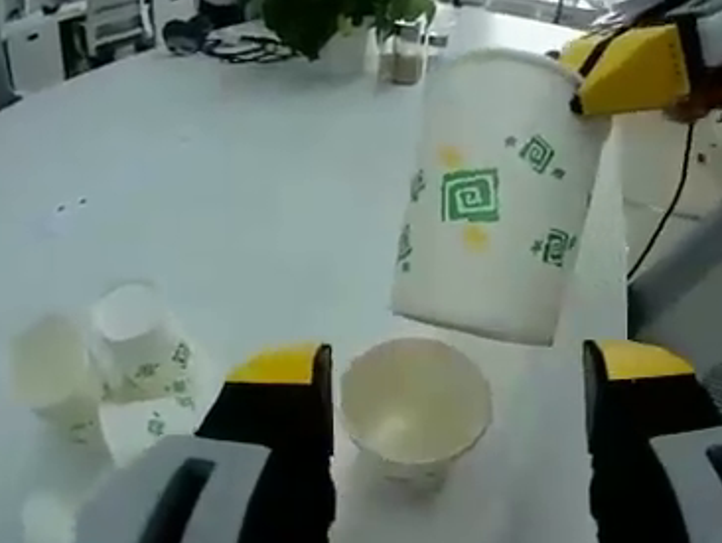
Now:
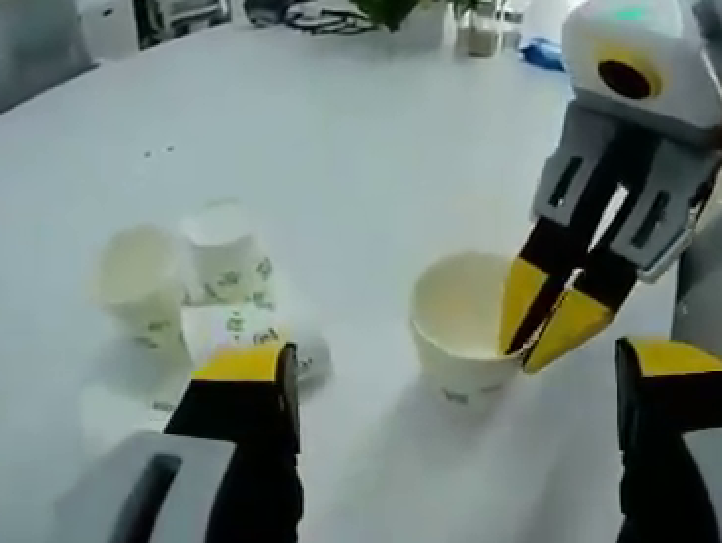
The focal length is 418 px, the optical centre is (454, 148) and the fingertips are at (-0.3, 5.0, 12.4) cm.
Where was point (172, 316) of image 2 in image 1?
[92, 418]
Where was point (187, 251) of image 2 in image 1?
[101, 345]
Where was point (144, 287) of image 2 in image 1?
[62, 389]
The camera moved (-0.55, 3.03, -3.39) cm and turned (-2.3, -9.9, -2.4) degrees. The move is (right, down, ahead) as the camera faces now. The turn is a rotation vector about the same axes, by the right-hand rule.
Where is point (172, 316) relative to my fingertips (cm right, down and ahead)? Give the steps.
Match in image 1: (92, 418)
Lens distortion: too large to triangulate
Estimated depth ≈ 20.0 cm
Right of the camera ≈ -17.5 cm
Down from the camera ≈ 10.4 cm
Offset = (right, down, depth) - fingertips = (-17.5, 10.4, 20.0) - (-0.3, 5.0, 12.4) = (-17.2, 5.4, 7.6) cm
Between the fingers? no
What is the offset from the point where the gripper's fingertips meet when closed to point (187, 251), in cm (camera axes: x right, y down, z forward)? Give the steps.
Match in image 1: (101, 345)
Lens distortion: too large to triangulate
Estimated depth ≈ 22.7 cm
Right of the camera ≈ -17.4 cm
Down from the camera ≈ 6.7 cm
Offset = (right, down, depth) - fingertips = (-17.4, 6.7, 22.7) - (-0.3, 5.0, 12.4) = (-17.1, 1.7, 10.3) cm
Between the fingers? no
